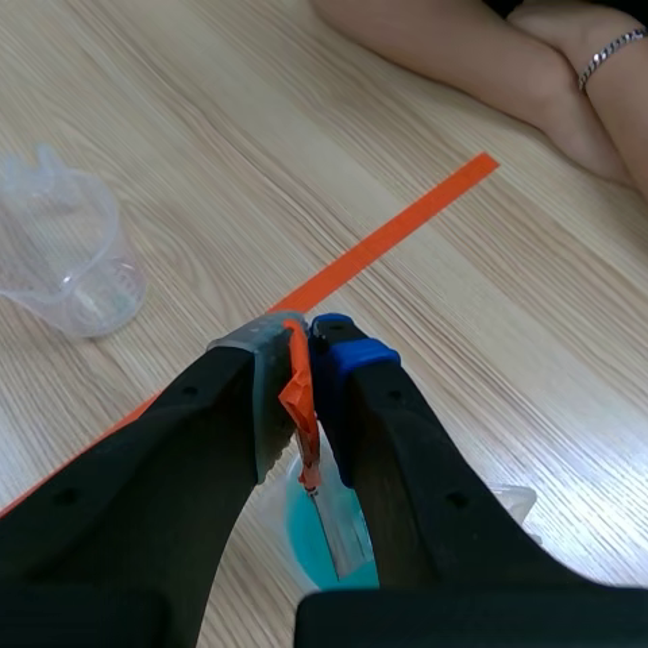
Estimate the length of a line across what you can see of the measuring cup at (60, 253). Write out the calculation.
Physical size ≈ 9.2 cm
Opposite edges: (27, 308), (105, 183)
Size in pixels = √((105 − 27)² + (308 − 183)²) = 147 px
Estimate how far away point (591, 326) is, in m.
0.38
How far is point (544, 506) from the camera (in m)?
0.33
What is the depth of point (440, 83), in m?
0.48
